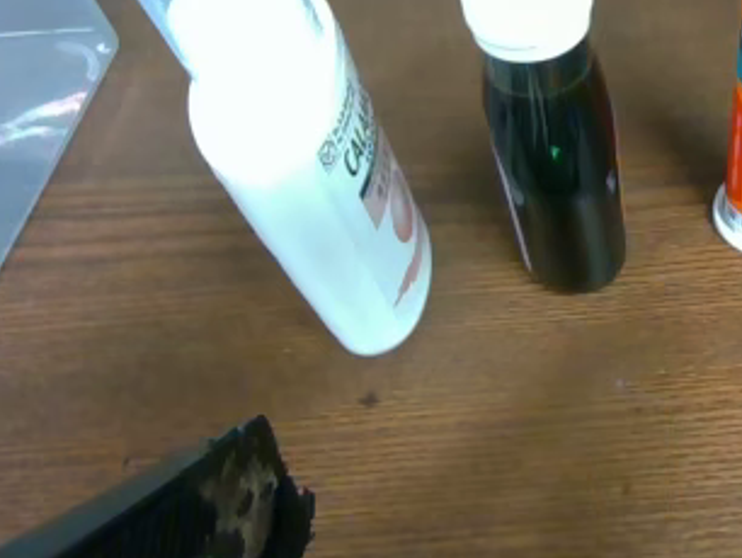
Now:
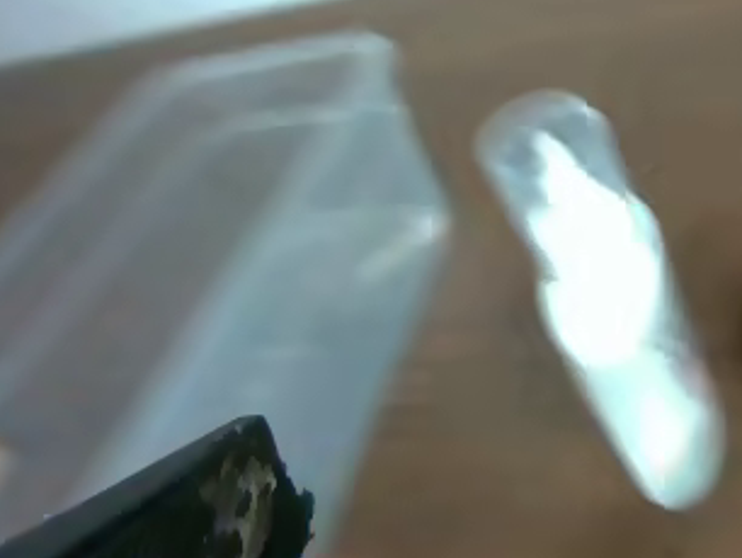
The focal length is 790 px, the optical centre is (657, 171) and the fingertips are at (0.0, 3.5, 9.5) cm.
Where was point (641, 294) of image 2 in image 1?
[316, 101]
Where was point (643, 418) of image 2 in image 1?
[322, 251]
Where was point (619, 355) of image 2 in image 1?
[284, 173]
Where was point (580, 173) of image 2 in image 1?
out of view
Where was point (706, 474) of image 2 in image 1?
[409, 316]
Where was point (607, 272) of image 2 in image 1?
[260, 67]
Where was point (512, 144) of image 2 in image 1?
out of view
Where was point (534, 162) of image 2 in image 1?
out of view
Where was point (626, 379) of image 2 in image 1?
[294, 202]
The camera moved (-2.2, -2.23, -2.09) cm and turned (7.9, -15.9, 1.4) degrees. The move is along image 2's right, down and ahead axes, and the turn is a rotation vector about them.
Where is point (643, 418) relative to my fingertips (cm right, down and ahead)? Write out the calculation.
In image 1: (322, 251)
Lens distortion: small
Without the rotation = (322, 251) rotated by (-7.9, 15.9, -1.4) degrees = (558, 359)
Disparity in x = 558 - 643 = -85 px
Pixels from centre = 558 - 657 = -99 px
Depth = (focal length × move right - pixels from centre × move ahead) / disparity = (790 × (-2.2) - (-99) × (-2.09)) / (-85) = (-1738 - 206.91) / (-85) = -1944.91 / (-85) = 22.9 cm
Right of the camera = (x - centre x) × depth / focal length = (643 - 657) × 22.9 / 790 = -0.4 cm
Down from the camera = (y - centre y) × depth / focal length = (418 - 171) × 22.9 / 790 = 7.2 cm
Offset = (right, down, depth) - fingertips = (-0.4, 7.2, 22.9) - (0.0, 3.5, 9.5) = (-0.4, 3.7, 13.4) cm
Between the fingers? no
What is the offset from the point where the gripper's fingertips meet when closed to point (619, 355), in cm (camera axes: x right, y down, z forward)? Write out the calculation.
In image 1: (284, 173)
Lens distortion: small
Without the rotation = (284, 173) rotated by (-7.9, 15.9, -1.4) degrees = (526, 284)
Disparity in x = 526 - 619 = -93 px
Pixels from centre = 526 - 657 = -131 px
Depth = (focal length × move right - pixels from centre × move ahead) / disparity = (790 × (-2.2) - (-131) × (-2.09)) / (-93) = (-1738 - 273.79) / (-93) = -2011.79 / (-93) = 21.6 cm
Right of the camera = (x - centre x) × depth / focal length = (619 - 657) × 21.6 / 790 = -1.0 cm
Down from the camera = (y - centre y) × depth / focal length = (355 - 171) × 21.6 / 790 = 5.0 cm
Offset = (right, down, depth) - fingertips = (-1.0, 5.0, 21.6) - (0.0, 3.5, 9.5) = (-1.0, 1.5, 12.1) cm
Between the fingers? no
